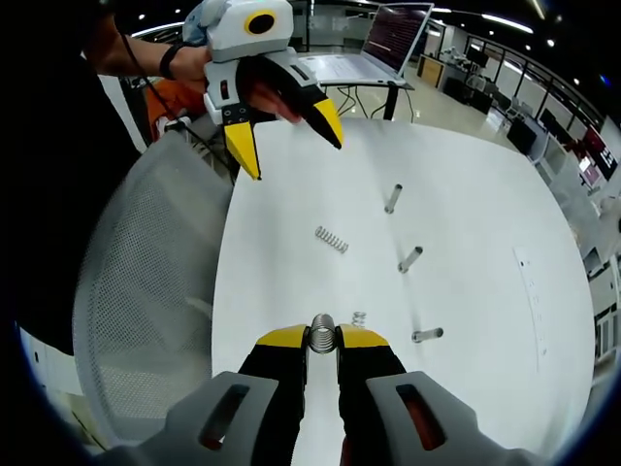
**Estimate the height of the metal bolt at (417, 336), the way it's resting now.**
around 56 millimetres

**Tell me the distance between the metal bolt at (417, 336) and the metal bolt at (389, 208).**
around 201 millimetres

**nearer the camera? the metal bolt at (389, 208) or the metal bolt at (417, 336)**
the metal bolt at (417, 336)

